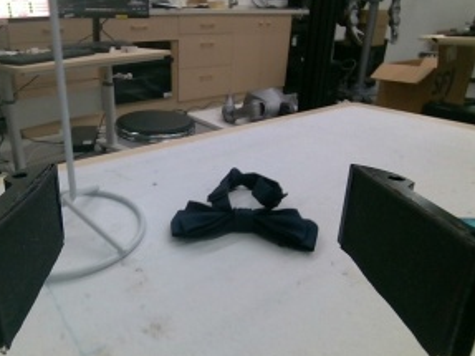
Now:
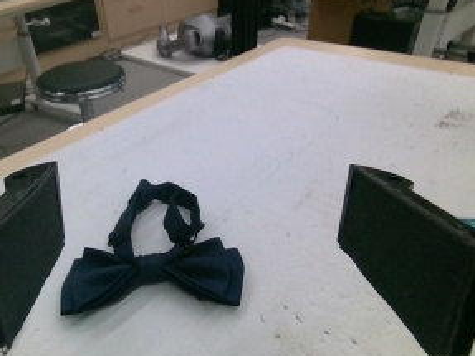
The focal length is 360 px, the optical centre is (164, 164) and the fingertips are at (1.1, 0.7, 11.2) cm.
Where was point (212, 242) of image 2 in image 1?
[291, 211]
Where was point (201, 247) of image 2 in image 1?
[282, 211]
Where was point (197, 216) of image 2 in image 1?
[280, 191]
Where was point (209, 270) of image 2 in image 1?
[290, 224]
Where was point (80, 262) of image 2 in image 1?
[185, 208]
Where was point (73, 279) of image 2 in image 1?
[182, 216]
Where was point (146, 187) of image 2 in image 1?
[236, 174]
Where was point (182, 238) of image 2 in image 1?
[269, 202]
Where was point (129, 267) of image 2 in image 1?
[226, 213]
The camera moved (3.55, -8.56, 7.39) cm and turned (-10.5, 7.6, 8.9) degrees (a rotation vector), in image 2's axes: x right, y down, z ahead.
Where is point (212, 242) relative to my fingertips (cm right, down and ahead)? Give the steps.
Same point in image 1: (291, 211)
Lens distortion: small
With the camera's turn undone = (291, 211) rotated by (10.5, -7.6, -8.9) degrees = (240, 129)
Parallax in y = 129 - 242 = -113 px
Pixels from centre = 129 - 164 = -35 px
Depth = (focal length * move down - pixels from centre * move ahead) / parallax = (360 * (-8.56) - (-35) * 7.39) / (-113) = (-3081.6 - (-258.65)) / (-113) = -2822.95 / (-113) = 25.0 cm
Right of the camera = (x - centre x) * depth / focal length = (212 - 164) * 25.0 / 360 = 3.3 cm
Down from the camera = (y - centre y) * depth / focal length = (242 - 164) * 25.0 / 360 = 5.4 cm
Offset = (right, down, depth) - fingertips = (3.3, 5.4, 25.0) - (1.1, 0.7, 11.2) = (2.2, 4.7, 13.8) cm
Between the fingers? no
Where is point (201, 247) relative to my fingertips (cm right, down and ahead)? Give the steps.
Same point in image 1: (282, 211)
Lens distortion: small
With the camera's turn undone = (282, 211) rotated by (10.5, -7.6, -8.9) degrees = (231, 130)
Parallax in y = 130 - 247 = -117 px
Pixels from centre = 130 - 164 = -34 px
Depth = (focal length * move down - pixels from centre * move ahead) / parallax = (360 * (-8.56) - (-34) * 7.39) / (-117) = (-3081.6 - (-251.26)) / (-117) = -2830.34 / (-117) = 24.2 cm
Right of the camera = (x - centre x) * depth / focal length = (201 - 164) * 24.2 / 360 = 2.5 cm
Down from the camera = (y - centre y) * depth / focal length = (247 - 164) * 24.2 / 360 = 5.6 cm
Offset = (right, down, depth) - fingertips = (2.5, 5.6, 24.2) - (1.1, 0.7, 11.2) = (1.4, 4.9, 13.0) cm
Between the fingers? no
